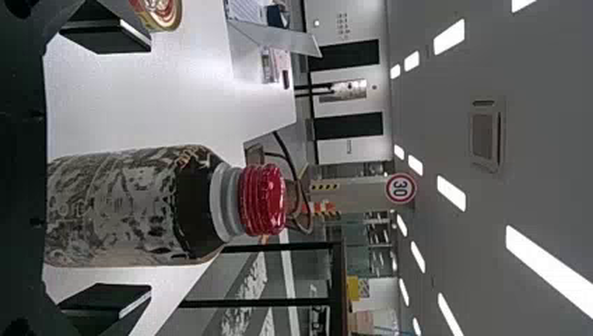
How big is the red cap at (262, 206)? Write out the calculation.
Actual span: about 3.6 cm
Edges: (262, 167), (262, 234)
Span in pixels = 234 - 167 = 67 px
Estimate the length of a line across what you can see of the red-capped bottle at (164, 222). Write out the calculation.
Actual span: about 6.0 cm
Edges: (162, 148), (166, 264)
Span in pixels = sqrt((166 - 162)^2 + (264 - 148)^2) = 116 px
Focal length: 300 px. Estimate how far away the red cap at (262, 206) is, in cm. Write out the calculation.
Distance from the camera = focal length * actual span / span in pixels = 300 * 3.6 / 67 = 16.1 cm
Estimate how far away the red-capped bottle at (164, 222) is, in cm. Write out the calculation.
Distance from the camera = focal length * actual span / span in pixels = 300 * 6.0 / 116 = 15.5 cm
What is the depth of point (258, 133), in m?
1.055
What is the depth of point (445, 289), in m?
4.682
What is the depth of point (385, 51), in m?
7.513
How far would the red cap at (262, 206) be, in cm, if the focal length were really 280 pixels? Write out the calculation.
Distance from the camera = focal length * actual span / span in pixels = 280 * 3.6 / 67 = 15.0 cm
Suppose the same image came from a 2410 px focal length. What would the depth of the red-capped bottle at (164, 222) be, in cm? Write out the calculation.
Distance from the camera = focal length * actual span / span in pixels = 2410 * 6.0 / 116 = 124.7 cm
